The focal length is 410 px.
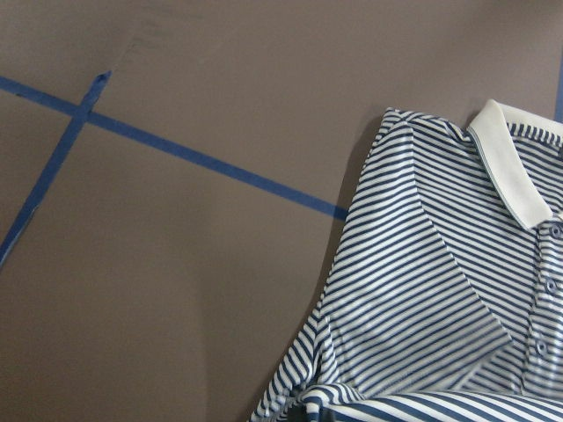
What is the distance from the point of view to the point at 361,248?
0.321 m

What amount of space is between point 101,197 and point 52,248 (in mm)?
48

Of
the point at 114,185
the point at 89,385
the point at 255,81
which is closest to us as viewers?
the point at 89,385

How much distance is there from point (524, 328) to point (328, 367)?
0.548 feet

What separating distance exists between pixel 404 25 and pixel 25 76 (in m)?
0.334

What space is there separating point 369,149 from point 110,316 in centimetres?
24.2

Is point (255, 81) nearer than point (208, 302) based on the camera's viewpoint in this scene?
No

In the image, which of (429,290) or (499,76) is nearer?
(429,290)

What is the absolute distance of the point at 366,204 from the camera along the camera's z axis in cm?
33.2

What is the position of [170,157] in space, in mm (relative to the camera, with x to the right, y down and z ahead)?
(-87, -43, 319)

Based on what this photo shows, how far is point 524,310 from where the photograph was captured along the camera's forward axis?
0.334 metres

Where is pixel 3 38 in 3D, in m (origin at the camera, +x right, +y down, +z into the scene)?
(-0.219, -0.138, 0.320)

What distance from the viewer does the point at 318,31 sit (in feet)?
1.226

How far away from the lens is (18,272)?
278mm

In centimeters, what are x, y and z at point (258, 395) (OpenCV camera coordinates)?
(-1.7, 12.7, 28.6)

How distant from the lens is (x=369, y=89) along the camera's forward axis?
36.8 cm

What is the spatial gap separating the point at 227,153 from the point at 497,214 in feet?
0.776

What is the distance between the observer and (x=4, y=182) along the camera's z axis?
0.292 m

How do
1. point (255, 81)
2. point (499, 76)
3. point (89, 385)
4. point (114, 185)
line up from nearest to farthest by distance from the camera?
point (89, 385), point (114, 185), point (255, 81), point (499, 76)

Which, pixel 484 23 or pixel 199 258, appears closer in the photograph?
pixel 199 258

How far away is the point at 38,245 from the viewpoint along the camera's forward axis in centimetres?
28.5

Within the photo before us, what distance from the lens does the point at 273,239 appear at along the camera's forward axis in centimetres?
31.7

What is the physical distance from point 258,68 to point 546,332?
1.070ft
